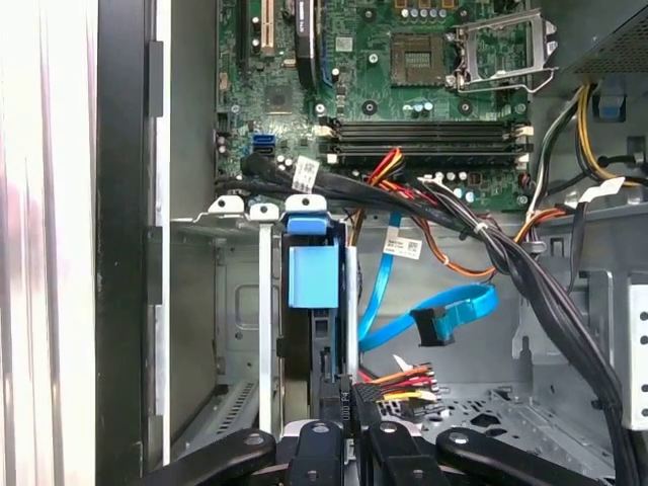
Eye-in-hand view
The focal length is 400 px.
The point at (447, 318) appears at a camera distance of 20.0 cm.
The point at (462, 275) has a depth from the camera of 32.7 cm.
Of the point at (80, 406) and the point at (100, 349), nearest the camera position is the point at (100, 349).
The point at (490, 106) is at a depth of 31.5 cm.
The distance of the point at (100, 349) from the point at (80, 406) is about 23.1 cm.
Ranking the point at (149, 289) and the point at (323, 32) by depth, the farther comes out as the point at (323, 32).
